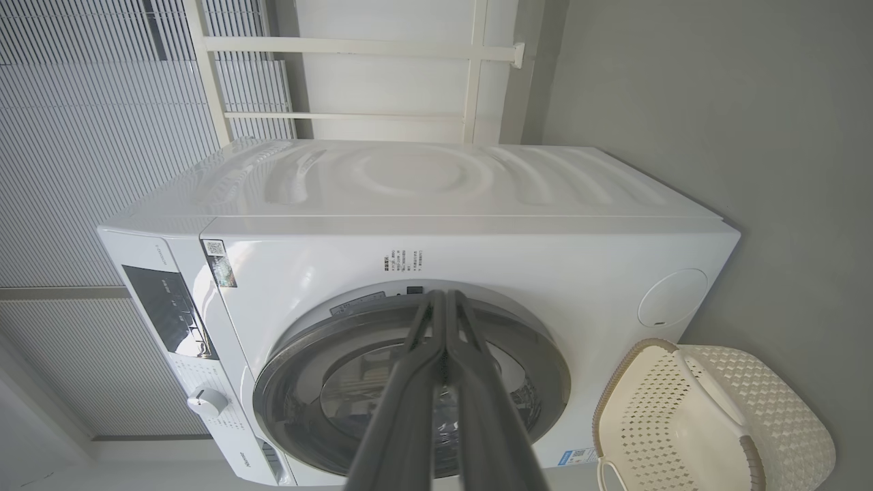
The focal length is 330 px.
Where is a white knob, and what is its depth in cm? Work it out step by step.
Pixel: (207, 403)
Edges: (194, 391), (219, 413)
Apparent size = sqrt((219 - 194)^2 + (413 - 391)^2) = 33 px
True size: about 5.4 cm
Distance = focal length * true size / apparent size = 330 * 5.4 / 33 = 54.0 cm
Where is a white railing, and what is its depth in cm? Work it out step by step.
Pixel: (474, 52)
Edges: (200, 73), (479, 73)
Apparent size = 479 - 200 = 279 px
True size: about 88.8 cm
Distance = focal length * true size / apparent size = 330 * 88.8 / 279 = 105.0 cm
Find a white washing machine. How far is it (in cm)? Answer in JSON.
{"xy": [280, 254], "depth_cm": 39.8}
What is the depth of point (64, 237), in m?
1.396
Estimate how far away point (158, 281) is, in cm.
41.6
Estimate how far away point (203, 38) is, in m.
0.975
